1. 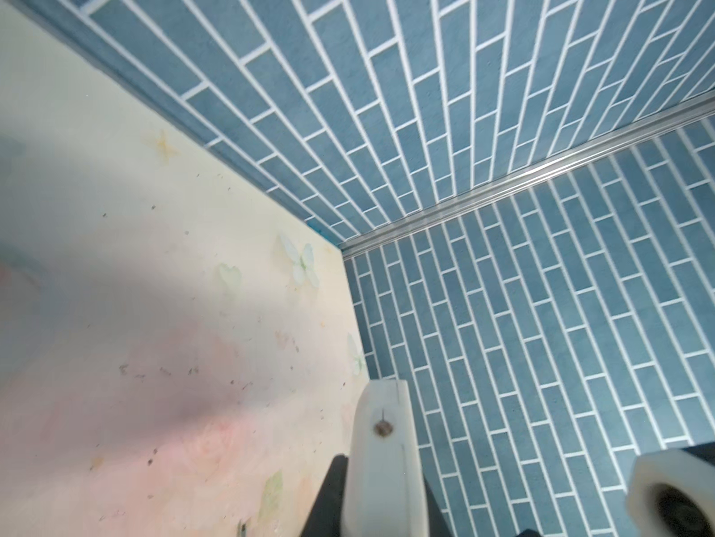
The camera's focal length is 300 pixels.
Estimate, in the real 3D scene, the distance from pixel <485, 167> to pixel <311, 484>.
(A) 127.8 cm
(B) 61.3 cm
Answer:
B
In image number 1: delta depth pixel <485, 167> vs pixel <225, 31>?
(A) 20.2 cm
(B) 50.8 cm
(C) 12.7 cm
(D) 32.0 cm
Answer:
D
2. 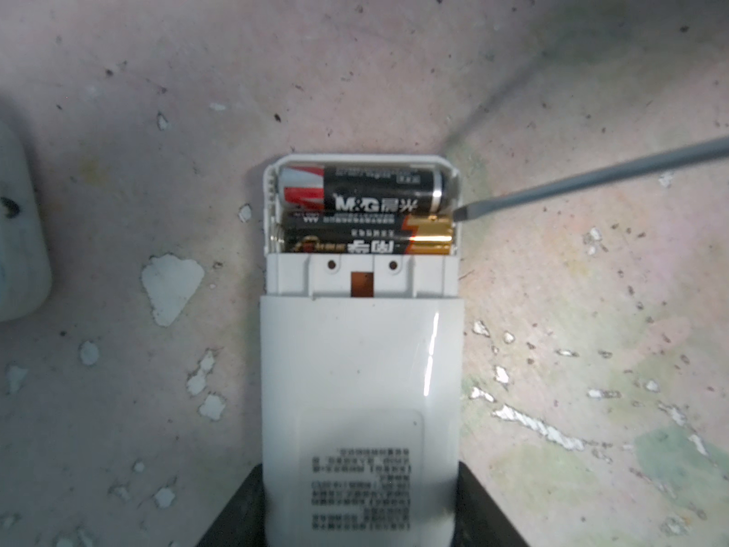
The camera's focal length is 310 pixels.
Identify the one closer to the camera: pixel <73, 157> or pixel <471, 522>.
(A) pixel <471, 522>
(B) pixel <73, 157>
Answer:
A
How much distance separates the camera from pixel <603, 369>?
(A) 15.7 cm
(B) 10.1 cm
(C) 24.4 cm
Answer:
B
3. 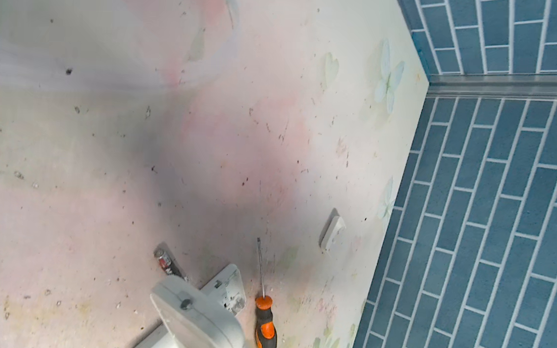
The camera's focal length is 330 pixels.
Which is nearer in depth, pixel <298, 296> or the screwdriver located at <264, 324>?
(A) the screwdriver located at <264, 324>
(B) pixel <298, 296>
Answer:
A
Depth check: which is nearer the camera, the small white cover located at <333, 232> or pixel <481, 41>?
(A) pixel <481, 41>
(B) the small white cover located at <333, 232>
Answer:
B
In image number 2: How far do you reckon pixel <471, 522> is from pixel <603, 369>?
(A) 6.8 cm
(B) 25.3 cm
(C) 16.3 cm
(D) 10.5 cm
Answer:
A
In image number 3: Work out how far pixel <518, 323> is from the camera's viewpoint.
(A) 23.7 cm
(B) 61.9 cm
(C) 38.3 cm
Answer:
B
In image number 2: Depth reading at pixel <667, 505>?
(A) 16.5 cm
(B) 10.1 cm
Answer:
B
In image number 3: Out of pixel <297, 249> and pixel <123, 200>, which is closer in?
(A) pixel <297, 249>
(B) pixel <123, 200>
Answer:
B
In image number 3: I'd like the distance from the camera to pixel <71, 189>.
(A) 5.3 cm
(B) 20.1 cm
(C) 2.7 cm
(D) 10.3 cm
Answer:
B
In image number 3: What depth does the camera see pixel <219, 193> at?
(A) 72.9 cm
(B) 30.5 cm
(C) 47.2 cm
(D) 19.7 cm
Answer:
B
